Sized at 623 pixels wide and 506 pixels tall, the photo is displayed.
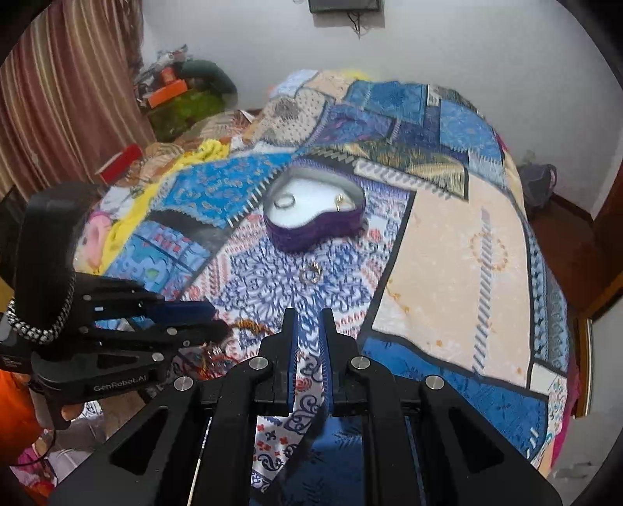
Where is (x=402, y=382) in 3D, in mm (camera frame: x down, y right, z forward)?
(42, 34, 69)

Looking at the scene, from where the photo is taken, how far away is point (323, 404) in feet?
0.415

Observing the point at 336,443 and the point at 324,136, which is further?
the point at 324,136

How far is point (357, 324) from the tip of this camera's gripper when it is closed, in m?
0.056

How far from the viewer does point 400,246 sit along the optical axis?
223mm

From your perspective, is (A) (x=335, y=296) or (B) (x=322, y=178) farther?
(B) (x=322, y=178)

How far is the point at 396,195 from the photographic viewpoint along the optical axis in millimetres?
268

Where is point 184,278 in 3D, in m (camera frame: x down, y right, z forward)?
(0.022, -0.121, 0.225)

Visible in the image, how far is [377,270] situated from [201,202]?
0.788ft

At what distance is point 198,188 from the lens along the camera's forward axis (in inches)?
13.24

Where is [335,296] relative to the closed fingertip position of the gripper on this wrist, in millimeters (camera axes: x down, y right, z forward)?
(-6, 24, 59)

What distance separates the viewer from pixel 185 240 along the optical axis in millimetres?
249

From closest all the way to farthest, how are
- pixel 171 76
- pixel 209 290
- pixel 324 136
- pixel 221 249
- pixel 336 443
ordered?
1. pixel 336 443
2. pixel 209 290
3. pixel 221 249
4. pixel 324 136
5. pixel 171 76

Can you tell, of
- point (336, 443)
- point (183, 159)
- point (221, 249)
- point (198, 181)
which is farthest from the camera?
point (183, 159)

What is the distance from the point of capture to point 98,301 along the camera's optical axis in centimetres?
12.4

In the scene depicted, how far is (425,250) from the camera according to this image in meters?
0.220

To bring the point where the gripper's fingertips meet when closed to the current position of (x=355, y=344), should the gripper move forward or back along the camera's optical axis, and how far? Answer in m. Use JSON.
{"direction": "back", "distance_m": 0.037}

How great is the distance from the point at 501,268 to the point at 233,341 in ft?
0.901

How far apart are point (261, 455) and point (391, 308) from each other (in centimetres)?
13.9

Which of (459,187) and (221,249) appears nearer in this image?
(221,249)

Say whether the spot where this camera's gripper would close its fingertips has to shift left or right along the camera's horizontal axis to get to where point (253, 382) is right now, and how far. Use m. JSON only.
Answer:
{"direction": "left", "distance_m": 0.017}

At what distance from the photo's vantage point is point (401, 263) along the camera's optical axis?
0.210 metres

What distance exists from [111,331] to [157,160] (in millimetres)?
1013

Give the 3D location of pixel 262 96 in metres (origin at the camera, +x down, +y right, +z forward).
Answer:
(-1.175, -0.296, 1.455)

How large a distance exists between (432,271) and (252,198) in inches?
8.79

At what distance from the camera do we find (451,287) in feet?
0.625

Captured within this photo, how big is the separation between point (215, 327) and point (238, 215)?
0.519 ft
